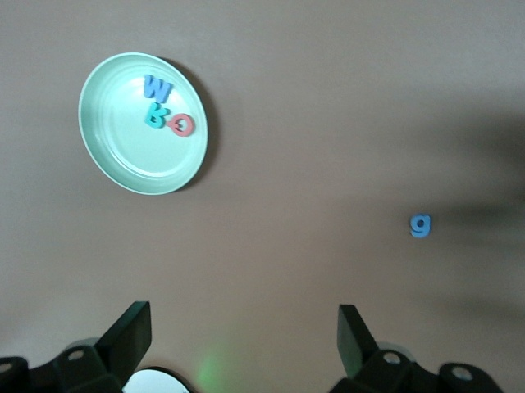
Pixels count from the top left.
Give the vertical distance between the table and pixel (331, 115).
0.0 inches

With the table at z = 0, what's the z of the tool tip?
12.2 inches

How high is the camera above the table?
17.4 inches

